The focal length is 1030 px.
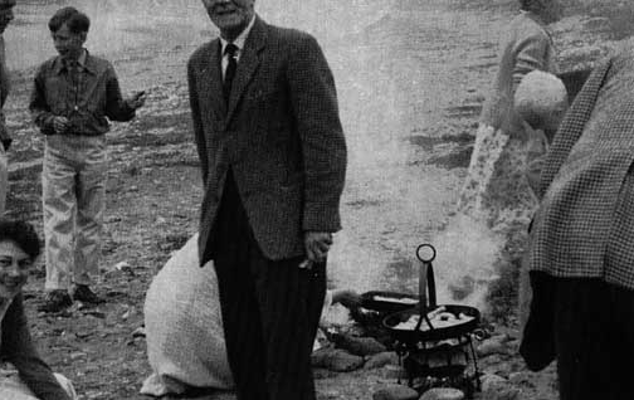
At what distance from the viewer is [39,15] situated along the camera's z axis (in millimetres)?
10176

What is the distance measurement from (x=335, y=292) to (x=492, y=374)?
143cm

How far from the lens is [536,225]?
2613 mm

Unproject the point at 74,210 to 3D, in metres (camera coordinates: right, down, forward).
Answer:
(-1.74, 0.08, 7.48)

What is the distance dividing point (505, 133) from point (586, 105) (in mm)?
3838

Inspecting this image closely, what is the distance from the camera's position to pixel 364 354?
5907mm

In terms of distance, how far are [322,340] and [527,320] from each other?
3520 millimetres

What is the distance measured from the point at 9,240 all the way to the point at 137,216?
220 inches

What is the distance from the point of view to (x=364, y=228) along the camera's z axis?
804 centimetres

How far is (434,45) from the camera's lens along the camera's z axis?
8.65 meters

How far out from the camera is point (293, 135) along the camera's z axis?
4043mm

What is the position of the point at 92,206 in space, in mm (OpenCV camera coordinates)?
(-1593, 49, 7388)

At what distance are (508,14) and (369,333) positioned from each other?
3.49 meters

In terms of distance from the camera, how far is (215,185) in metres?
4.09

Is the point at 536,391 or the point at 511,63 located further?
the point at 511,63

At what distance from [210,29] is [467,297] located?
204 inches

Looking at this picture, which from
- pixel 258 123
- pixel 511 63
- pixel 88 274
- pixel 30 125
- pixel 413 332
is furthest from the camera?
pixel 30 125

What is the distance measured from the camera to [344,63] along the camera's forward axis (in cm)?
838

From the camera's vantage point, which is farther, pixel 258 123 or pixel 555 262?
pixel 258 123

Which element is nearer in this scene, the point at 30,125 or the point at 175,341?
the point at 175,341

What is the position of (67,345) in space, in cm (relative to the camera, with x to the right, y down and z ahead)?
(-157, 91, 655)

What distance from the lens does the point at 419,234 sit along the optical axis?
26.0 ft

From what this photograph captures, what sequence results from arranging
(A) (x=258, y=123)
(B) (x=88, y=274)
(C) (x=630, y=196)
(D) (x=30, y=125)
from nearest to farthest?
(C) (x=630, y=196)
(A) (x=258, y=123)
(B) (x=88, y=274)
(D) (x=30, y=125)
